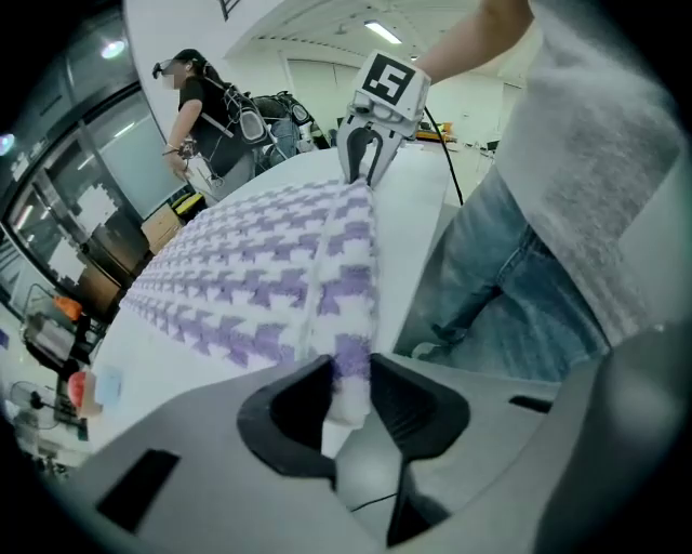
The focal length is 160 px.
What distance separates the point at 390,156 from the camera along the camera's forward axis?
20.4cm

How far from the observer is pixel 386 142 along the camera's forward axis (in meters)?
0.192

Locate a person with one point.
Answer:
(200, 119)

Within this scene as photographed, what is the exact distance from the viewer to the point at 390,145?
0.194 metres

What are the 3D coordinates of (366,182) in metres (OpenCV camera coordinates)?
(0.019, -0.148, 0.237)

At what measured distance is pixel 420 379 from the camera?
2.62 inches

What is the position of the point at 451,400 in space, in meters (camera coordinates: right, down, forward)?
(0.036, 0.046, 0.047)

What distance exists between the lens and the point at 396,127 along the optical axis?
17.6cm

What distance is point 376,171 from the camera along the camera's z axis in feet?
0.732

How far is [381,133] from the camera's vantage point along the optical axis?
0.187 meters

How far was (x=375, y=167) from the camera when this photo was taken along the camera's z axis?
221 millimetres

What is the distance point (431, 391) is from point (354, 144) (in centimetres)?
29.8
